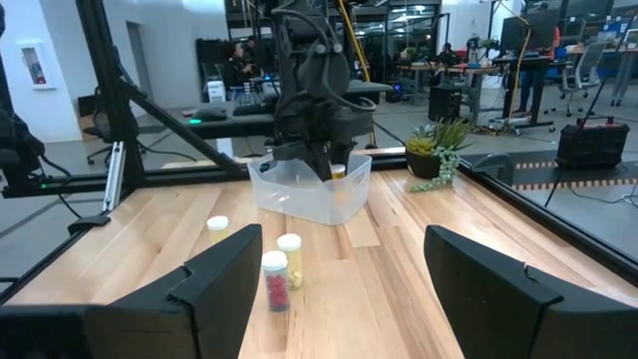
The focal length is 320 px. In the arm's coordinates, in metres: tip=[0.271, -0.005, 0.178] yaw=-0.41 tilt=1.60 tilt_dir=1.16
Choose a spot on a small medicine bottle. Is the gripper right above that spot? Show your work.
Small medicine bottle: at (289, 242)
Where the gripper would land: below the picture
Gap right in the picture ≈ -0.047 m
Gap up in the picture ≈ 0.231 m
Picture right, in the arm's axes = (cos(yaw), sin(yaw)) = (cos(-0.41), sin(-0.41)) = (0.917, -0.399)
Picture up, in the arm's axes = (-sin(yaw), cos(yaw)) = (0.399, 0.917)
Move = gap right · picture right + gap up · picture up = -0.047 · (0.917, -0.399) + 0.231 · (0.399, 0.917) = (0.049, 0.231) m
Goal = tip + move = (0.271, -0.005) + (0.049, 0.231) = (0.320, 0.226) m
Length of the move = √(0.049² + 0.231²) = 0.236 m
Lined up (within 0.02 m)? 0.236 ≥ 0.02, so no
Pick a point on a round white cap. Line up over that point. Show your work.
Round white cap: at (217, 222)
Where the gripper would land: below the picture
Gap right in the picture ≈ -0.145 m
Gap up in the picture ≈ 0.283 m
Picture right, in the arm's axes = (cos(yaw), sin(yaw)) = (cos(-0.41), sin(-0.41)) = (0.917, -0.399)
Picture up, in the arm's axes = (-sin(yaw), cos(yaw)) = (0.399, 0.917)
Move = gap right · picture right + gap up · picture up = -0.145 · (0.917, -0.399) + 0.283 · (0.399, 0.917) = (-0.020, 0.317) m
Goal = tip + move = (0.271, -0.005) + (-0.020, 0.317) = (0.251, 0.312) m
Length of the move = √((-0.020)² + 0.317²) = 0.318 m
Already lined up (within 0.02 m)? 0.318 ≥ 0.02, so no
